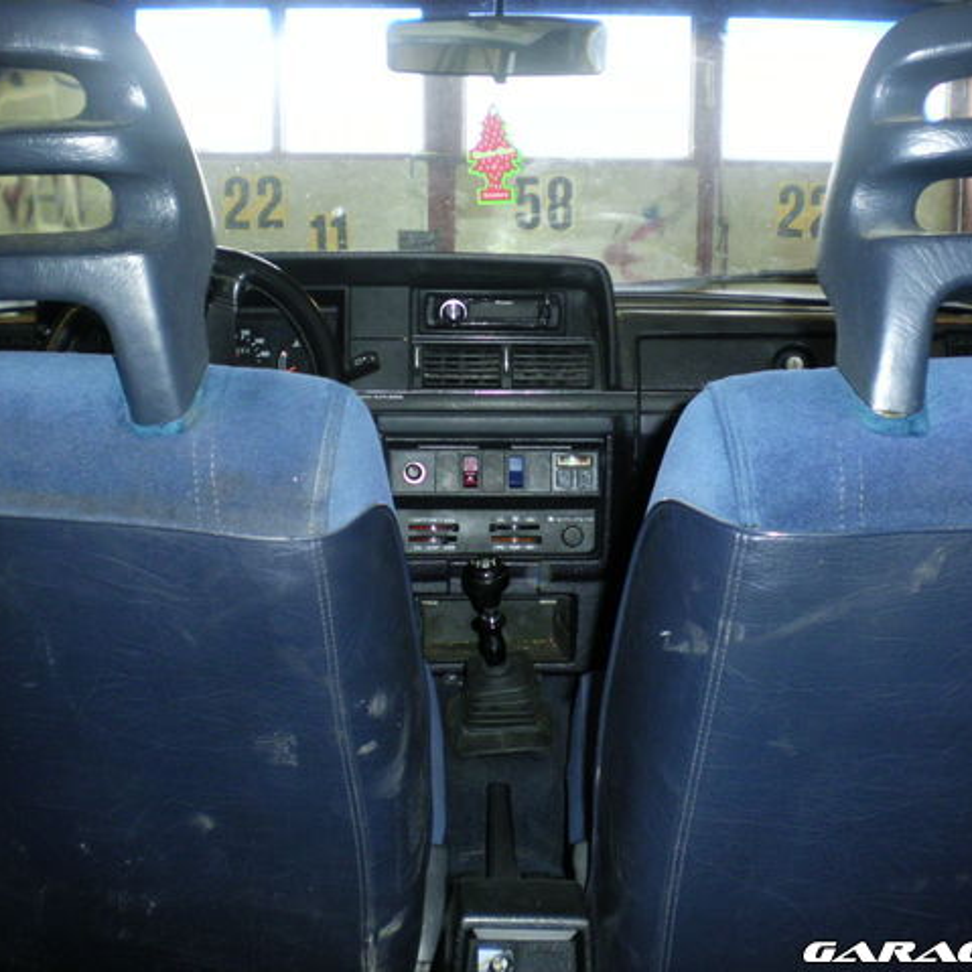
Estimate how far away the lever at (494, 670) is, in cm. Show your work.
Edges: (500, 560), (499, 755)
Actual span ~ 21.1 cm
Apparent span = sqrt((500 - 499)**2 + (755 - 560)**2) = 195 px
Focal length ~ 1310 px
Distance from the camera = focal length * actual span / apparent span = 1310 * 21.1 / 195 = 141.7 cm
